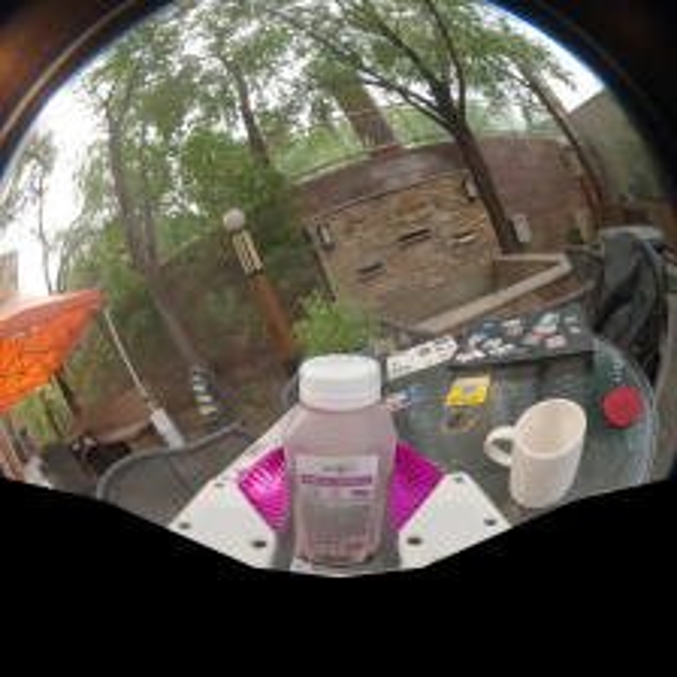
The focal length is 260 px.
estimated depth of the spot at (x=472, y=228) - 319 cm
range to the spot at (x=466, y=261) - 330 cm
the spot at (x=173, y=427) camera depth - 247 cm
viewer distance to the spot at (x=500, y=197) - 301 cm
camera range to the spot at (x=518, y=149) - 277 cm
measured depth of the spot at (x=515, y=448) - 22 cm
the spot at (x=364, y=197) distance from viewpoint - 310 cm
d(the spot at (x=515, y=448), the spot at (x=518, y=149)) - 512 cm
